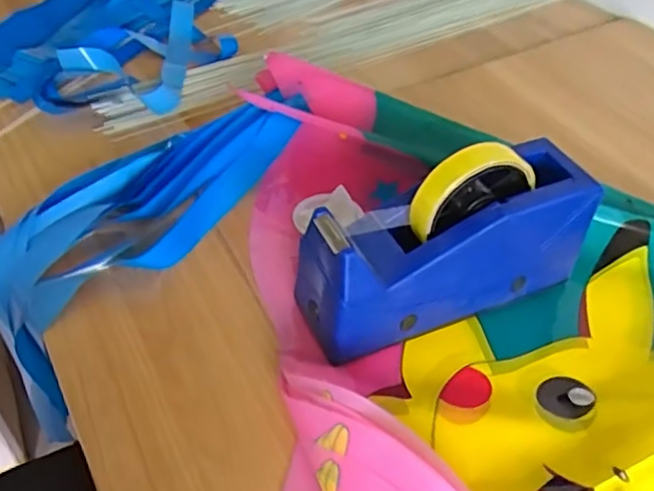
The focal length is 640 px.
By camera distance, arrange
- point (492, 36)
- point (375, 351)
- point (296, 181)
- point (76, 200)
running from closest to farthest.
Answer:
1. point (375, 351)
2. point (76, 200)
3. point (296, 181)
4. point (492, 36)

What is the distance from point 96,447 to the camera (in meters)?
0.39

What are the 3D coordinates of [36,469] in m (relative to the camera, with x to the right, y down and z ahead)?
(-0.186, 0.144, 0.402)

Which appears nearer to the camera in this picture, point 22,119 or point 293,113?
point 293,113

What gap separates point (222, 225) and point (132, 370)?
150 mm

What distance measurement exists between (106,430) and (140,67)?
1.526 ft

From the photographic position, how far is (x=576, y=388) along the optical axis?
0.43 m

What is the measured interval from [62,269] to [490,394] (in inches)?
12.61

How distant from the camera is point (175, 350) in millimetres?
448

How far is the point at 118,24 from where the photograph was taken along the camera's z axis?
2.556 ft

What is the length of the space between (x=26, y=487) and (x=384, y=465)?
0.23 meters

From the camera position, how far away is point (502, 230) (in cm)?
41.7

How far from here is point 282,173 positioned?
569 mm

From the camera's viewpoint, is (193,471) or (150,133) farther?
(150,133)

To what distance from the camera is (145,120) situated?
638 mm

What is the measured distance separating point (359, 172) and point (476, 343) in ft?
0.61

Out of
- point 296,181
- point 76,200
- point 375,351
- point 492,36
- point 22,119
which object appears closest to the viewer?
point 375,351

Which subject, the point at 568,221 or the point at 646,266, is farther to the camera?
the point at 646,266

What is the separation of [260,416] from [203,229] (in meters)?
0.18

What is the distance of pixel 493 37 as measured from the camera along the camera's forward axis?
75.6 cm

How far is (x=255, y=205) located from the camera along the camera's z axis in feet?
1.81

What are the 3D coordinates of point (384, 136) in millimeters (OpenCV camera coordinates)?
(49, -95, 557)

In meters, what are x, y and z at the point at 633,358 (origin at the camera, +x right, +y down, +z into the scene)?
(0.211, 0.078, 0.448)
